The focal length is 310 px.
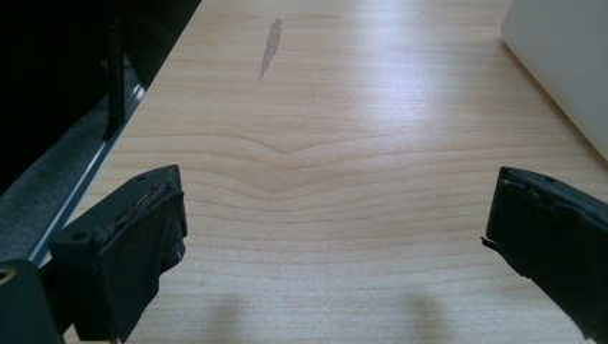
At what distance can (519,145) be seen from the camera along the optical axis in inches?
6.54

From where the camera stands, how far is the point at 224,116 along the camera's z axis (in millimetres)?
181

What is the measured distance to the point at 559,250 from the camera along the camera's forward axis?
70mm

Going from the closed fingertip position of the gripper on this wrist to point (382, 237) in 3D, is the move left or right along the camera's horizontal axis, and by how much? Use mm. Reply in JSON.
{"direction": "right", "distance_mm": 23}

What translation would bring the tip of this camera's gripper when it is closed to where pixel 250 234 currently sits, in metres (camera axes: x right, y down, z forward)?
(-0.032, 0.019, 0.018)

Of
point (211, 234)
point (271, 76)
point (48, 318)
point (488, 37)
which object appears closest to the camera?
point (48, 318)

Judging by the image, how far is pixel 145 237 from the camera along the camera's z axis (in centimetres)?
6.9

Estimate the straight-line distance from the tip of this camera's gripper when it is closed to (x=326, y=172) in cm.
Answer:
4.0

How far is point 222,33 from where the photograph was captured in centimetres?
24.8

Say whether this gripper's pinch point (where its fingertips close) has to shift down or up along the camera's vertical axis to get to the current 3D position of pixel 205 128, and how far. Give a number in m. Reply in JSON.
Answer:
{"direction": "up", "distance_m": 0.032}

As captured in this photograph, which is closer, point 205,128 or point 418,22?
point 205,128

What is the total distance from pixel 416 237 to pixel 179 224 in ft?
0.308

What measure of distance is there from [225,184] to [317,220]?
0.156 ft

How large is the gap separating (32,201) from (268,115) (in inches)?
44.22

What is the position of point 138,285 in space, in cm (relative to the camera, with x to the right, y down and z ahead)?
(-3.6, 2.5, 6.7)

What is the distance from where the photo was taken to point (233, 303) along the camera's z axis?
112mm

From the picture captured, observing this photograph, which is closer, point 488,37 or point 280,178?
point 280,178

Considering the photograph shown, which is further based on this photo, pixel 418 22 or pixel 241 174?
pixel 418 22

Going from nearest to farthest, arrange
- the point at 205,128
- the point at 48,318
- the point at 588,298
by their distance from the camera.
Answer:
the point at 48,318, the point at 588,298, the point at 205,128

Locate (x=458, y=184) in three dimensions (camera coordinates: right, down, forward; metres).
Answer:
(0.074, 0.006, 0.149)

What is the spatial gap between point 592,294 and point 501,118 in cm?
14.0

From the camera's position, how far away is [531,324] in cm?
10.8

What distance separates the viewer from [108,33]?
1.082 meters

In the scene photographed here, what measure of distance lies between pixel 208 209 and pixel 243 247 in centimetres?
2.5

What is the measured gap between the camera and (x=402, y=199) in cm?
14.3

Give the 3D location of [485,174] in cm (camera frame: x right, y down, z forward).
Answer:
(9.0, 0.1, 15.3)

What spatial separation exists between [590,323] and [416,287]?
0.179 ft
